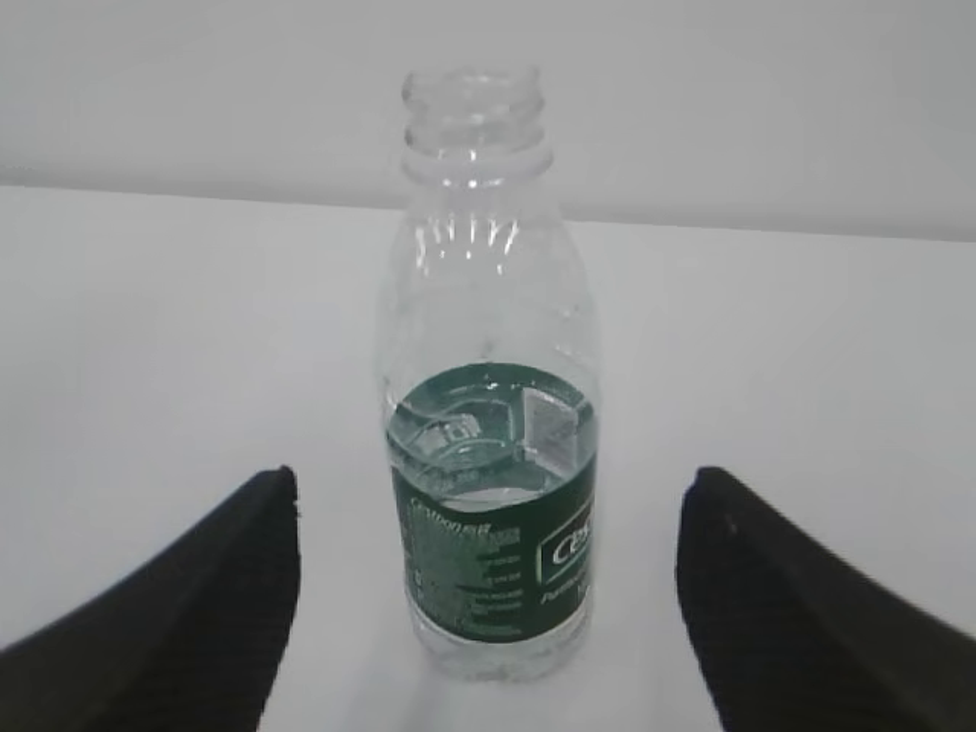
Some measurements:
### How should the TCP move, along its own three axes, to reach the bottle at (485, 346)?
Right: 0.5 cm, down: 8.5 cm, forward: 23.9 cm

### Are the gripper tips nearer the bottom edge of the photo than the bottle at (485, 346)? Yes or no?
Yes

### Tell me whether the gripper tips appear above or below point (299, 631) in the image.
Above

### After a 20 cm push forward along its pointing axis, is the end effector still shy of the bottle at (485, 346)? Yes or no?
Yes

